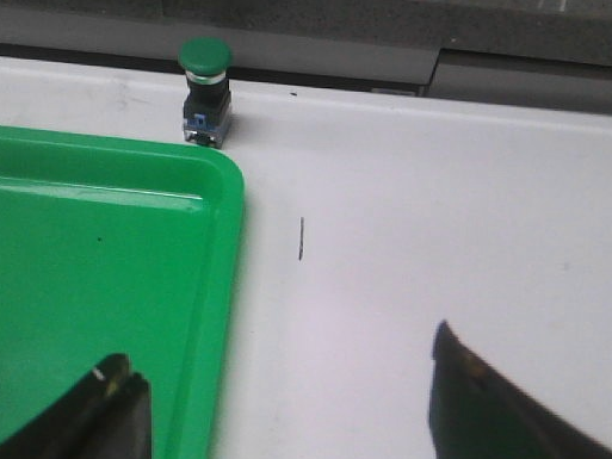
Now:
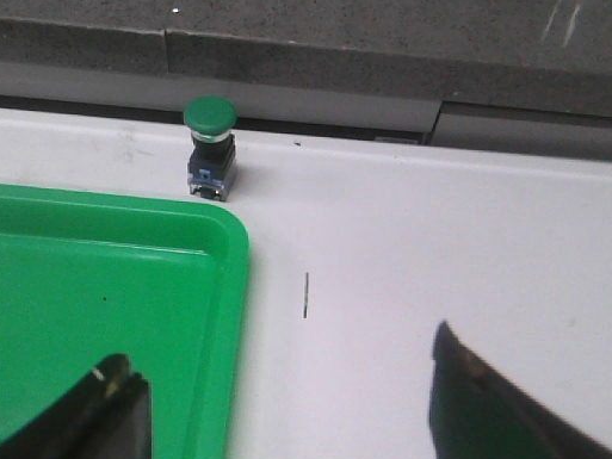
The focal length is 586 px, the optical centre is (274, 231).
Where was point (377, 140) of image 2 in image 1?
[374, 91]
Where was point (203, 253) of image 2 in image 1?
[197, 197]
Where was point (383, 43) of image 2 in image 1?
out of view
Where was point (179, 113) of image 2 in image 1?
[173, 61]
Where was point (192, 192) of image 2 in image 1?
[187, 139]
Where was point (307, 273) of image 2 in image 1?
[302, 218]
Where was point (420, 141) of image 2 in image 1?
[417, 92]
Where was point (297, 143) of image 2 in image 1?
[293, 93]
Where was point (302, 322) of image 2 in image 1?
[298, 264]
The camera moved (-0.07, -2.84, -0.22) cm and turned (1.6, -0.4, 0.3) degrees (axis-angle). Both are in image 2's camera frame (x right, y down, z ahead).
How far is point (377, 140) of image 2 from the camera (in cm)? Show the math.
Same point in image 1: (374, 91)
Lens distortion: small
With the camera's turn undone = (374, 91) rotated by (-1.6, 0.4, -0.3) degrees = (377, 108)
Shift in y = 108 - 140 = -32 px
Pixels from centre = 108 - 231 = -123 px
Depth = (focal length * move down - pixels from centre * move ahead) / shift = (586 * (-2.84) - (-123) * (-0.22)) / (-32) = (-1664.24 - 27.06) / (-32) = -1691.3 / (-32) = 52.9 cm
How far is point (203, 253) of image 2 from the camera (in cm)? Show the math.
Same point in image 1: (197, 197)
Lens distortion: small
With the camera's turn undone = (197, 197) rotated by (-1.6, 0.4, -0.3) degrees = (201, 214)
Shift in y = 214 - 253 = -39 px
Pixels from centre = 214 - 231 = -17 px
Depth = (focal length * move down - pixels from centre * move ahead) / shift = (586 * (-2.84) - (-17) * (-0.22)) / (-39) = (-1664.24 - 3.74) / (-39) = -1667.98 / (-39) = 42.8 cm
